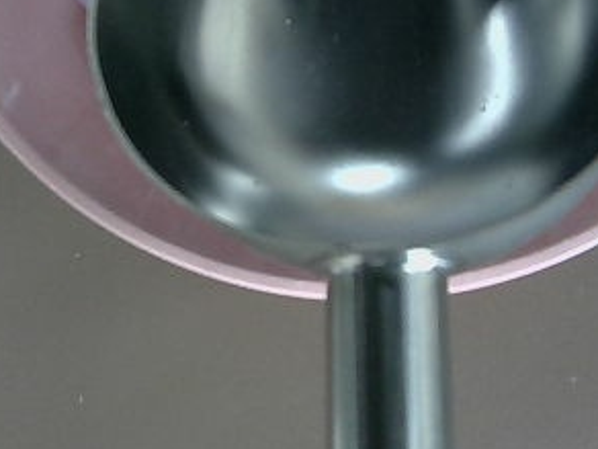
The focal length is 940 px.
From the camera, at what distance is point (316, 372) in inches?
10.88

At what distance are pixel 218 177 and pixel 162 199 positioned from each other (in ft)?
0.26

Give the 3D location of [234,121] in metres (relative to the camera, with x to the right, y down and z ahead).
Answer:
(-0.008, -0.013, 0.119)

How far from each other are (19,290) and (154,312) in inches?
1.62

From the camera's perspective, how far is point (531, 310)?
0.900ft

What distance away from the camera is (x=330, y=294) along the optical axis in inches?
4.40

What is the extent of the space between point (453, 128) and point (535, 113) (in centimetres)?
1.1

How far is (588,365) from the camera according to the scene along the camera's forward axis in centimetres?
27.4

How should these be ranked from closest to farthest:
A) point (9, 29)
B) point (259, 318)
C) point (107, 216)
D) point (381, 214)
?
point (381, 214) → point (107, 216) → point (9, 29) → point (259, 318)

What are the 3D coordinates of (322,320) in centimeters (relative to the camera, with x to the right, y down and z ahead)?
(0.7, 2.8, 27.6)

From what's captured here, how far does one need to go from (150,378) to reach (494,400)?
10.0 centimetres

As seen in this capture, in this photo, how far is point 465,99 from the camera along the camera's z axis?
0.12m

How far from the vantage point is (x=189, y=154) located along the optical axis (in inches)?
4.76

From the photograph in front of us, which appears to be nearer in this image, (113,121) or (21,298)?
(113,121)

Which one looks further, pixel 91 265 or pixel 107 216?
pixel 91 265

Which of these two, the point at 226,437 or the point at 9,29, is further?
the point at 226,437

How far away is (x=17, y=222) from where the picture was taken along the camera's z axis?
0.28m

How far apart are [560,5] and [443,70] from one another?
1.8cm

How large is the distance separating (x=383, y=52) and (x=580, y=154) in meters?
0.03

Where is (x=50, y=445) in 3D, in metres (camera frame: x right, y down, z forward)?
(-0.073, 0.064, 0.281)

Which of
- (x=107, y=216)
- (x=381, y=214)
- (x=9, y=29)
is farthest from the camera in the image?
(x=9, y=29)

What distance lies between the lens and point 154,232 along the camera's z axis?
18.3cm

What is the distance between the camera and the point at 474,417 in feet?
0.91
